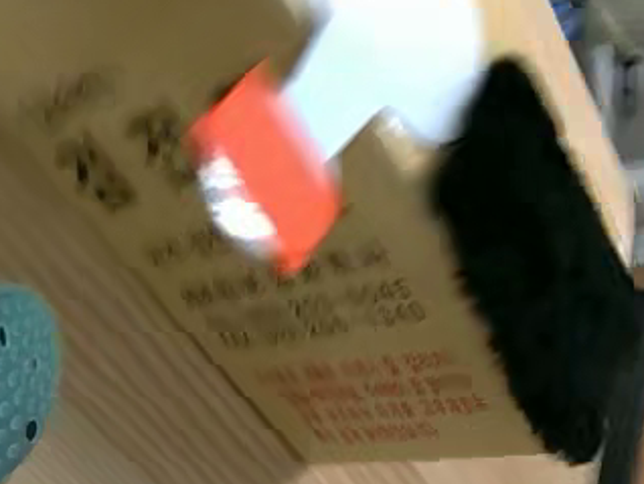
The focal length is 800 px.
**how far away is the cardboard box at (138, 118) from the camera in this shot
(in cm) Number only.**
19.2

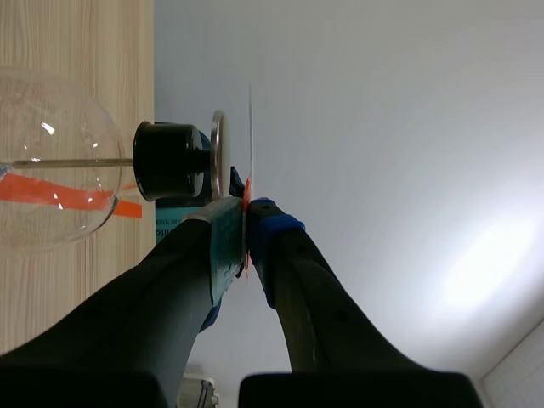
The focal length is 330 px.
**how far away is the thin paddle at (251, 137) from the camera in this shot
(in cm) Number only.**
101.2

